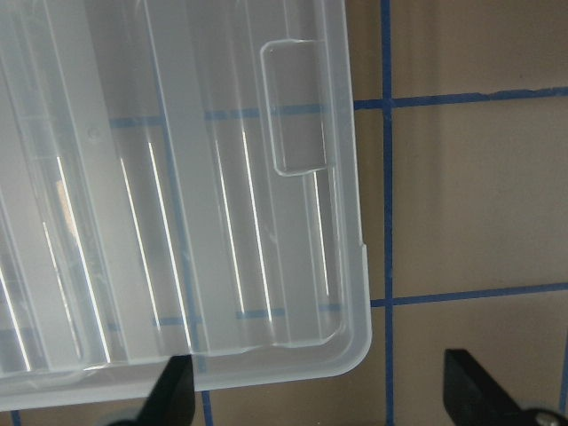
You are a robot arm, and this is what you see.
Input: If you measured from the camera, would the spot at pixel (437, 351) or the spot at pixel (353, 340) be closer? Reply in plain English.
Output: Going with the spot at pixel (353, 340).
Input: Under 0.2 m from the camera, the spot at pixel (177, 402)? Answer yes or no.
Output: Yes.
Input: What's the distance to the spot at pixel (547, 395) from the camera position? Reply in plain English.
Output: Estimated at 0.560 m.
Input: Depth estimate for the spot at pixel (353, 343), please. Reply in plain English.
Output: 0.309 m or so.
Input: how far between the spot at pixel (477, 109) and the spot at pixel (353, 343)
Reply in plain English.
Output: That's roughly 0.307 m.
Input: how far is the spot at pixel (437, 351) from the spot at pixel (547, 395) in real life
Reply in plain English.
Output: Roughly 0.177 m in a straight line.
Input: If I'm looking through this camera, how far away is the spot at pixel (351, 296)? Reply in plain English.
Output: The spot at pixel (351, 296) sits about 0.298 m away.
